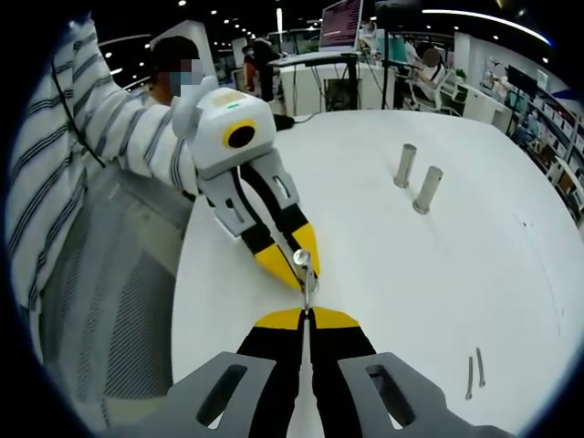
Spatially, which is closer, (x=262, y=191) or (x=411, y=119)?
(x=262, y=191)

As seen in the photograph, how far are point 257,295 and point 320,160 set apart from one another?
240 mm

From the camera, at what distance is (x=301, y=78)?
1428 millimetres

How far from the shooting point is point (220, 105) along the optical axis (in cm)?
10.9

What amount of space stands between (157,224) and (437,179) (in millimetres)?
379

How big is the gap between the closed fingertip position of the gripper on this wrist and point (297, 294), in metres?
0.058

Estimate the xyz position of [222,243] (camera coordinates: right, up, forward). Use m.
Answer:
(-0.101, -0.026, 0.231)

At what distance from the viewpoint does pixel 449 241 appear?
192 mm

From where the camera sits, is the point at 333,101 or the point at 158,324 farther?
the point at 333,101

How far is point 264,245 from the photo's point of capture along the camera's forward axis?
15.6 cm

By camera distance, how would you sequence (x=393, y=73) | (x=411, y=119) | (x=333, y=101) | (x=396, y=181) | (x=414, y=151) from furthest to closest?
(x=333, y=101), (x=393, y=73), (x=411, y=119), (x=396, y=181), (x=414, y=151)

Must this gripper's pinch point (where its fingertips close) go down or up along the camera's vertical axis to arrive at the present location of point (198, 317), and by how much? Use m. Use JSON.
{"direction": "down", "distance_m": 0.041}

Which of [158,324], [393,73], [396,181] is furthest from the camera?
[393,73]

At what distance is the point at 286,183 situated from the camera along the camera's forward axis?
7.06 inches

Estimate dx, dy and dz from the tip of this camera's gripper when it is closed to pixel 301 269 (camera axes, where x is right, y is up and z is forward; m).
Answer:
(-0.004, 0.027, 0.015)

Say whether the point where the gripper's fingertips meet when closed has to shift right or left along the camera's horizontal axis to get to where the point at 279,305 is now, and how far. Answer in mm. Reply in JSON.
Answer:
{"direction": "left", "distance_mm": 25}

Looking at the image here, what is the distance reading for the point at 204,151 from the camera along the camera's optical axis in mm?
126

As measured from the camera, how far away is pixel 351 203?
248mm

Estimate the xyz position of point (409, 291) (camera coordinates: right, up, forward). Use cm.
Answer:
(10.9, -6.9, 16.6)

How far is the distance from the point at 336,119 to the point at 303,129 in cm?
9.4

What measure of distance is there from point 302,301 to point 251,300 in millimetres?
52

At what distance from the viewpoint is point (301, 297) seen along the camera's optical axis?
17.9 centimetres

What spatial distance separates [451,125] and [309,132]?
468mm

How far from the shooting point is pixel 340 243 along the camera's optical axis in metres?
0.213

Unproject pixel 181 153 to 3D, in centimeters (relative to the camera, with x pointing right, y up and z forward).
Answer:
(-14.1, 8.2, 18.5)

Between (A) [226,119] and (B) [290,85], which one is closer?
(A) [226,119]

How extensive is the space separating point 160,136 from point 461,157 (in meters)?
0.553
